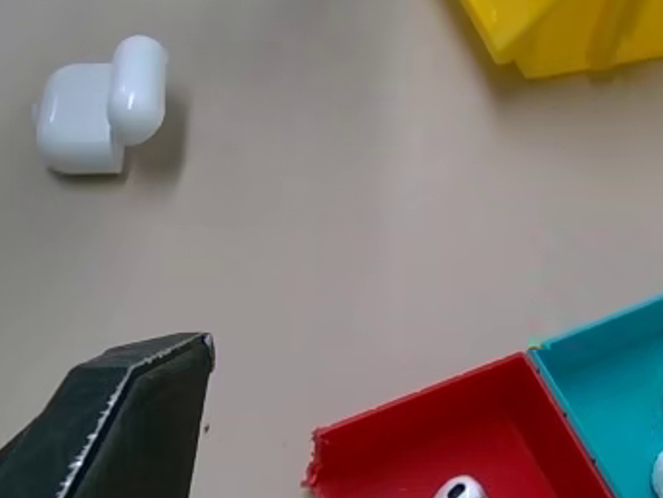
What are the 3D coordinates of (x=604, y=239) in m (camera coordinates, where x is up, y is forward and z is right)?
(0.004, 0.290, 0.107)

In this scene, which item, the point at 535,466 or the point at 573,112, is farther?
the point at 573,112

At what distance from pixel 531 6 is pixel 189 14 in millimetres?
155

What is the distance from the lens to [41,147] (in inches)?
11.56

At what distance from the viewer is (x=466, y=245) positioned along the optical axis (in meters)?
0.287

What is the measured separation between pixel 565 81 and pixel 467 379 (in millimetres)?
182

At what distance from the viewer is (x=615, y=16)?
12.79 inches

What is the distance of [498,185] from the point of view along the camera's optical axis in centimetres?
30.6

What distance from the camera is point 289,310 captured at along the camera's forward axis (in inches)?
10.49

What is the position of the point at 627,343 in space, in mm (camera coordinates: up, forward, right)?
(-33, 254, 103)

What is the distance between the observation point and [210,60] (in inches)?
13.57

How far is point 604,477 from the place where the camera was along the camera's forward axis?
0.202 m

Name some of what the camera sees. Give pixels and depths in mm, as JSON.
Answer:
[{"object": "red-and-blue tray", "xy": [571, 495], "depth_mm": 216}]

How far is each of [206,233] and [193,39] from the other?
0.360ft

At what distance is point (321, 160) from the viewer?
1.024 feet

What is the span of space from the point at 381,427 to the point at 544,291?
0.090 meters
